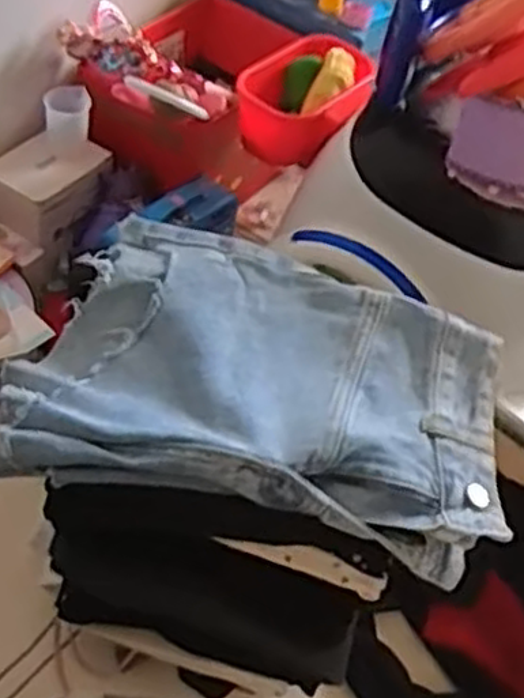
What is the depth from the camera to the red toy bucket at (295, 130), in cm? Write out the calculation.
Edges: (235, 91), (372, 91)
True size across the line of sight ≈ 16.4 cm
Size in the image = 372 − 235 = 137 px
Focal length ≈ 880 px
Depth = focal length × true size ÷ size in the image = 880 × 16.4 ÷ 137 = 105.3 cm
